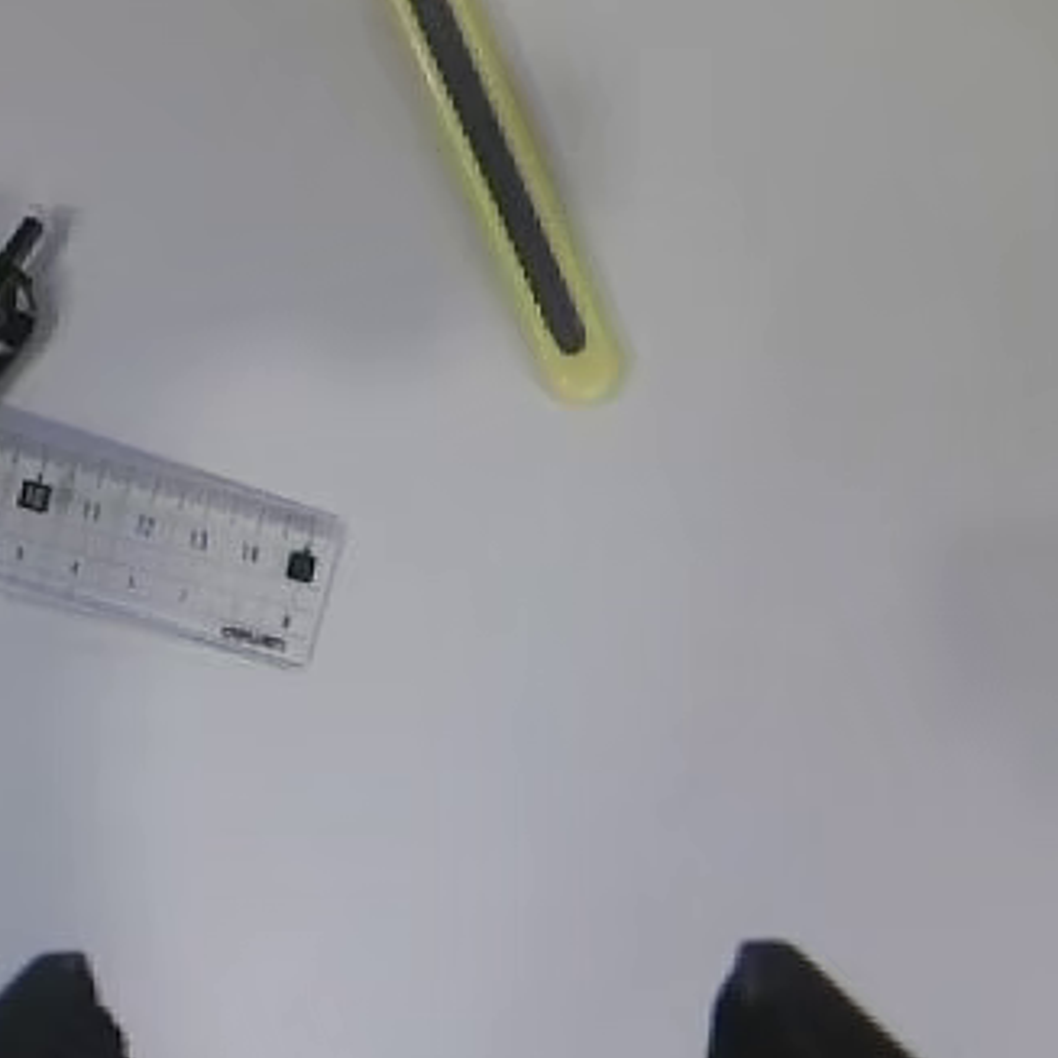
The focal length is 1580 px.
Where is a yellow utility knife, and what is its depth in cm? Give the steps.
Pixel: (493, 153)
Endpoints: (459, 182), (537, 151)
Apparent size = sqrt((537 - 459)^2 + (182 - 151)^2) = 84 px
Actual size: about 1.6 cm
Distance from the camera = focal length * actual size / apparent size = 1580 * 1.6 / 84 = 30.1 cm
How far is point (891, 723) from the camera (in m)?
0.317
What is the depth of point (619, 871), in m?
0.312
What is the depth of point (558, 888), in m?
0.311
